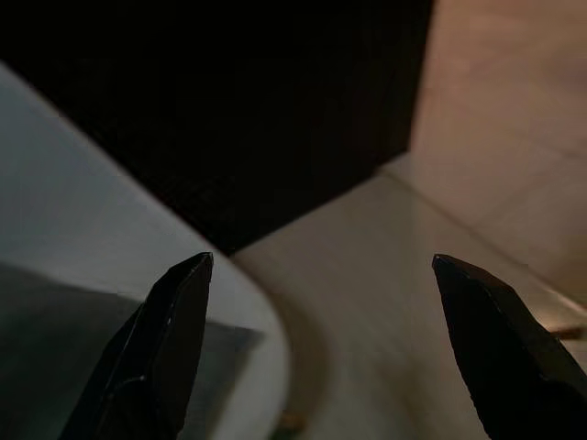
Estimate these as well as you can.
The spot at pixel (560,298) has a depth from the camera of 80.5 cm.
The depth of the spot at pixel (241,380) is 35.0 cm.
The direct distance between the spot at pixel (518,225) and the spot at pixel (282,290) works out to 62.2 cm.
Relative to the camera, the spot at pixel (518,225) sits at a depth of 94.2 cm.
